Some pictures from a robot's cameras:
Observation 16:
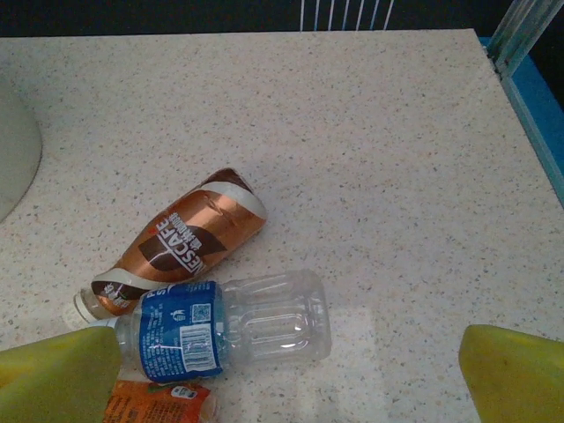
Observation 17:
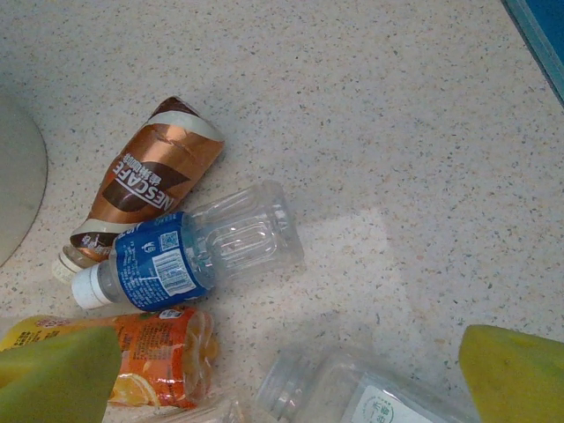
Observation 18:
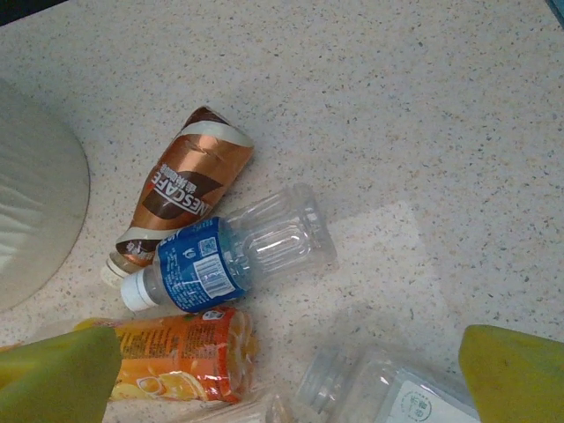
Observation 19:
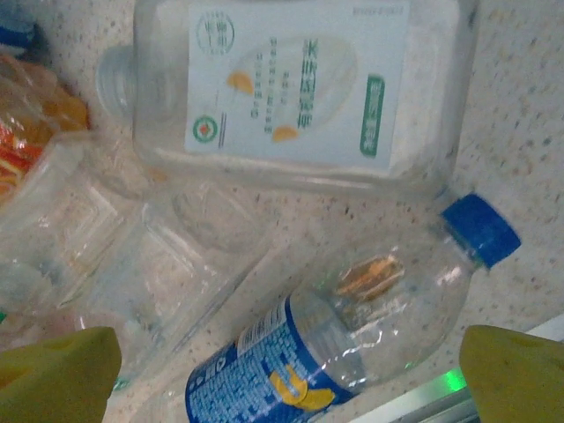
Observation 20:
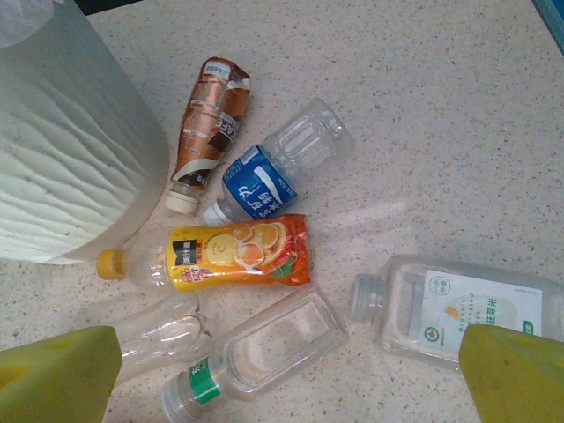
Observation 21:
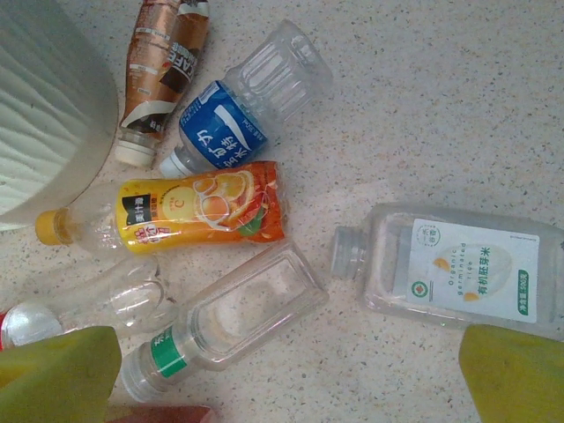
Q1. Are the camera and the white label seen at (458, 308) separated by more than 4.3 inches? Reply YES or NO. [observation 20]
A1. YES

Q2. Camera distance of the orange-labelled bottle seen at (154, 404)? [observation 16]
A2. About 7.7 inches from the camera.

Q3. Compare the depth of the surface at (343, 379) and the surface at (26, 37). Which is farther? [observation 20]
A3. The surface at (343, 379) sits farther back.

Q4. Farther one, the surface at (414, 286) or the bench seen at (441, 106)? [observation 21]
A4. Looks like the bench seen at (441, 106).

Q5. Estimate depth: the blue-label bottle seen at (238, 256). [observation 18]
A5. It's about 9.2 inches away.

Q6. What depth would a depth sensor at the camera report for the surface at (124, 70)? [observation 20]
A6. It's 17.7 inches away.

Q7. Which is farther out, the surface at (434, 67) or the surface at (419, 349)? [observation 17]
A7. My answer is the surface at (434, 67).

